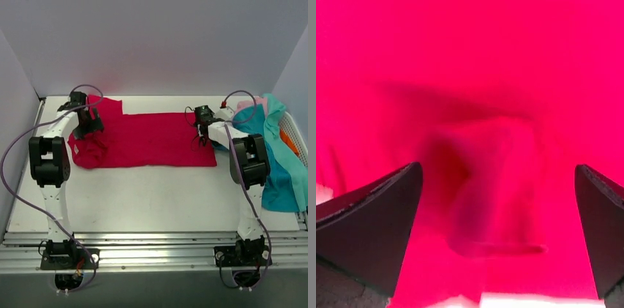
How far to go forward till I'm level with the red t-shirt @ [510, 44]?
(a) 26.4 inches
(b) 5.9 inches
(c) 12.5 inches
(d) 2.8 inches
d
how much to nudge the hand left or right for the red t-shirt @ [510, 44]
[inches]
Right: 0.2 inches.
